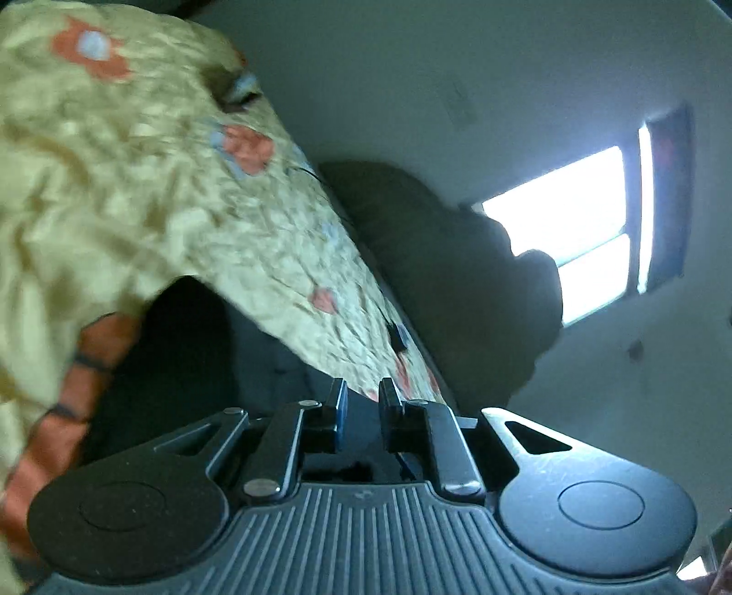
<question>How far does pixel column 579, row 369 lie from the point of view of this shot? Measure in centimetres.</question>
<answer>210.1 centimetres</answer>
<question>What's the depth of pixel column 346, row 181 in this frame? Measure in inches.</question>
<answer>45.3 inches</answer>
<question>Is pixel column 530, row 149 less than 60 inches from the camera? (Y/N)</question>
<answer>Y</answer>
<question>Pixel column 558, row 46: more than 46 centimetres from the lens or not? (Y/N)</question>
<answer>Y</answer>
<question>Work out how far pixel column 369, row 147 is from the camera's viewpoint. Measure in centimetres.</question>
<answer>109.9 centimetres</answer>
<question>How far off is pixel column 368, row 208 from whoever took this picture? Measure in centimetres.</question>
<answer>121.9 centimetres</answer>
